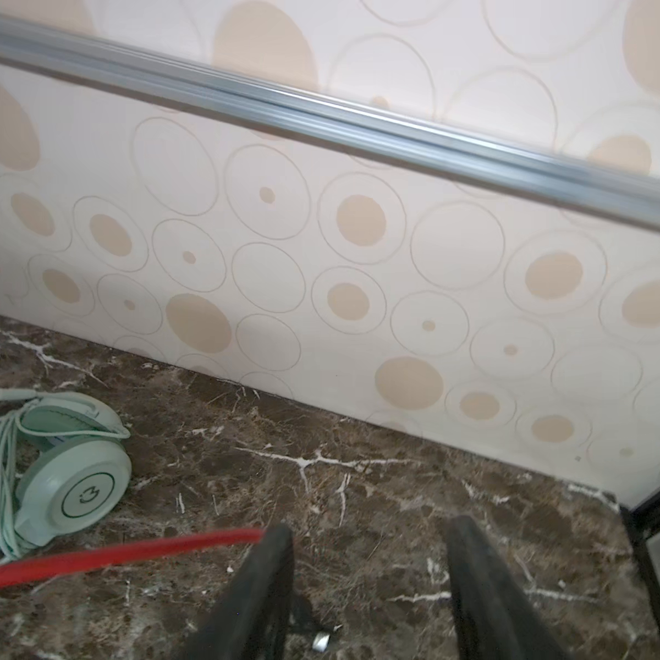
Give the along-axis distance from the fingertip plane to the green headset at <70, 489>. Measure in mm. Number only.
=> 218
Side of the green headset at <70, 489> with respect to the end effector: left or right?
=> left
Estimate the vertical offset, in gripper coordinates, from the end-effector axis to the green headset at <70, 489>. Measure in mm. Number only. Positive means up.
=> -232
